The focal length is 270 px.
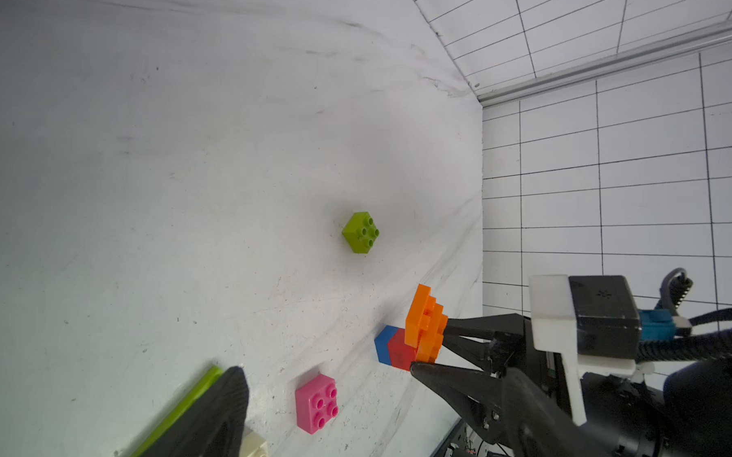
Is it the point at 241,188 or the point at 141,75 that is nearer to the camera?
the point at 141,75

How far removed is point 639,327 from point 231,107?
273mm

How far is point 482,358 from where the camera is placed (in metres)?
0.240

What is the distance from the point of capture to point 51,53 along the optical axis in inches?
5.52

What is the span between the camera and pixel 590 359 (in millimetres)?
138

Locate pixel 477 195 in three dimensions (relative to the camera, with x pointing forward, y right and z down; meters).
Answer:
(0.702, 0.291, -0.081)

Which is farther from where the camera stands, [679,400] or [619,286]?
[679,400]

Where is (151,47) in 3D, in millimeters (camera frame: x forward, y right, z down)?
(171, -129, -103)

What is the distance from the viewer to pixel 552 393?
0.180 meters

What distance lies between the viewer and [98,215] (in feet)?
0.501

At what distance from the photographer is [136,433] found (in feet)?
0.538

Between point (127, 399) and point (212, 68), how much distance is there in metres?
0.202

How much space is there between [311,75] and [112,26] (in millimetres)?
147

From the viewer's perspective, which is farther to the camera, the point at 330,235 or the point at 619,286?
the point at 330,235

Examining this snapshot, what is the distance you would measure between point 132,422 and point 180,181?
0.134 meters

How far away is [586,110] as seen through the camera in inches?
25.07

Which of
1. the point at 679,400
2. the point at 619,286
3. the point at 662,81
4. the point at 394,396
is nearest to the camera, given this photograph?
the point at 619,286

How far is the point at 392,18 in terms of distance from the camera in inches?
15.42

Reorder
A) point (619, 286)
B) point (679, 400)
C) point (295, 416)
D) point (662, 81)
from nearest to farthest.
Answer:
1. point (619, 286)
2. point (679, 400)
3. point (295, 416)
4. point (662, 81)

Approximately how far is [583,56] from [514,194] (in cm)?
31.5

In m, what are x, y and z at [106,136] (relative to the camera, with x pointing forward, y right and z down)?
(0.155, -0.141, -0.047)

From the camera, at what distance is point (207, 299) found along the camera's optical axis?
19.5 cm

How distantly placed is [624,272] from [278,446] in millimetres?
728
